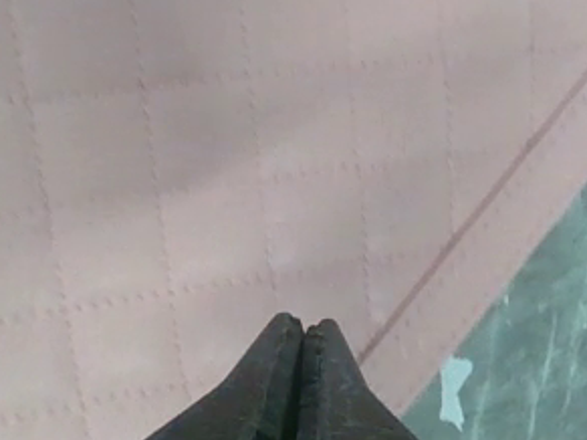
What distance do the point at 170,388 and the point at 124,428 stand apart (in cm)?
1.5

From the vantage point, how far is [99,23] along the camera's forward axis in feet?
0.739

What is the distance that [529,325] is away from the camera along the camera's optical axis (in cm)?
36.9

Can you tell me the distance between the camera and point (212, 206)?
0.205 m

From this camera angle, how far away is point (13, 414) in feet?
0.666

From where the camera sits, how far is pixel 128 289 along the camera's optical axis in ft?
0.668

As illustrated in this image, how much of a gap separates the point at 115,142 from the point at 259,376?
0.326ft

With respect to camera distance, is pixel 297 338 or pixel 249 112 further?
pixel 249 112

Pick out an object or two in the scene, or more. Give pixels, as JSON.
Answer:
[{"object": "quilted pink lid", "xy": [97, 81]}]

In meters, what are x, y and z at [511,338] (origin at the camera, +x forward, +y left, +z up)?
(0.369, -0.094, -0.051)

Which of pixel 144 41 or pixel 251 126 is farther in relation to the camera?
pixel 144 41

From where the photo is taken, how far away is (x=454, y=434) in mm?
373

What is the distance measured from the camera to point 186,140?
200 millimetres

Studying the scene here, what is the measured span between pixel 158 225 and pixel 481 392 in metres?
0.216

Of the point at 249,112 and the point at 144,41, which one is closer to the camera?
the point at 249,112

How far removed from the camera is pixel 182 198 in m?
0.203

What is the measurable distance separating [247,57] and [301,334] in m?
0.123

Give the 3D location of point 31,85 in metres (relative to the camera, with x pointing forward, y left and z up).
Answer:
(0.224, 0.066, 0.034)
